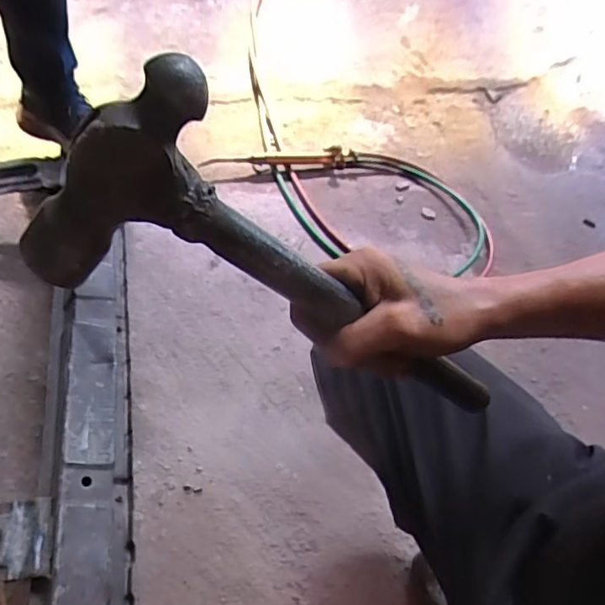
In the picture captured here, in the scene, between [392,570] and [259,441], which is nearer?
[392,570]

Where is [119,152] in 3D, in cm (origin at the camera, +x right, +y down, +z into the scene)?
(-8.2, -6.5, 22.9)

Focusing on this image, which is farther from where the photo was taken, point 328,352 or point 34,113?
point 34,113

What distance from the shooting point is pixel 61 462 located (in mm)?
606

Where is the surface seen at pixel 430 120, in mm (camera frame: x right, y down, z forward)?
(313, -449, 1450)

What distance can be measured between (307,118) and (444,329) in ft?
3.716

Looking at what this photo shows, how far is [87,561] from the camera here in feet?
1.819

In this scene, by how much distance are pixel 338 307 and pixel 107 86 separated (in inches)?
48.28

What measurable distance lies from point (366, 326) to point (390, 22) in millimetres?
1491

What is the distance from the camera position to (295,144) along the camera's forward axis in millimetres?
1285

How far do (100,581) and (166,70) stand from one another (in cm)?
56.6

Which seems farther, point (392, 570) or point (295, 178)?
point (295, 178)

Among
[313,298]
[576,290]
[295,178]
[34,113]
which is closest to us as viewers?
[313,298]

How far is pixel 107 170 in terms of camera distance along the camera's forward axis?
234 mm

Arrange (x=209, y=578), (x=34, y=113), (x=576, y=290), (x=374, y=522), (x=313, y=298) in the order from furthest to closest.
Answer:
1. (x=34, y=113)
2. (x=374, y=522)
3. (x=209, y=578)
4. (x=576, y=290)
5. (x=313, y=298)

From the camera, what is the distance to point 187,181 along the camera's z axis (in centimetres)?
25.4

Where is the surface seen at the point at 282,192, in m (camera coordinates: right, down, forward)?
(-0.050, -0.234, 1.175)

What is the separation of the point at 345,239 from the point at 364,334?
0.799m

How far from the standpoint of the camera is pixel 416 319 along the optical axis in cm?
32.6

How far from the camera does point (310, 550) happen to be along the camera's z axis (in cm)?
71.2

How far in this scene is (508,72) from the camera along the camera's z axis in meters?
1.593

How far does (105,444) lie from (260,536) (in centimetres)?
26.1

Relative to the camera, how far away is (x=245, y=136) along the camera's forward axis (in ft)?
4.426
